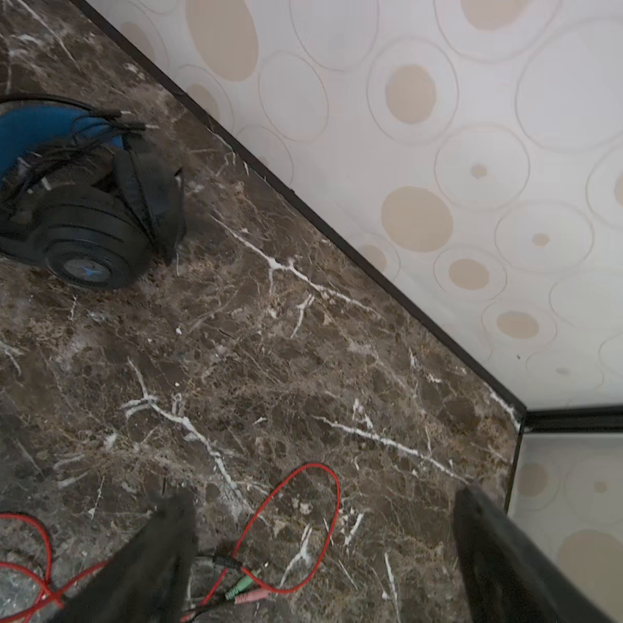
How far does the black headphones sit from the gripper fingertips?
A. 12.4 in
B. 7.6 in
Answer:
A
